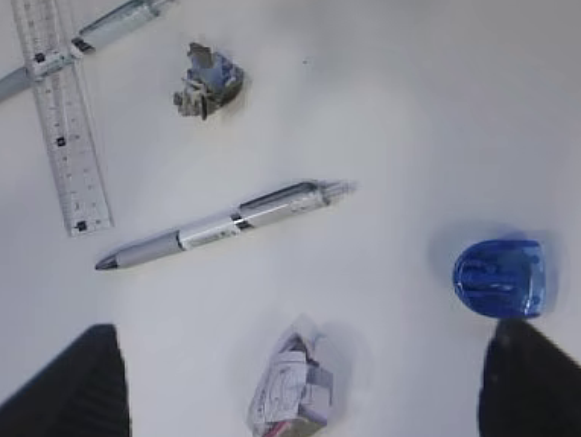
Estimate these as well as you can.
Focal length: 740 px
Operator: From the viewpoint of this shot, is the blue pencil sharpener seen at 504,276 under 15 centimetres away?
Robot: no
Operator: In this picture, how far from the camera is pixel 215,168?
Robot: roughly 40.7 centimetres
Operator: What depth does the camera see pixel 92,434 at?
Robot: roughly 10.4 centimetres
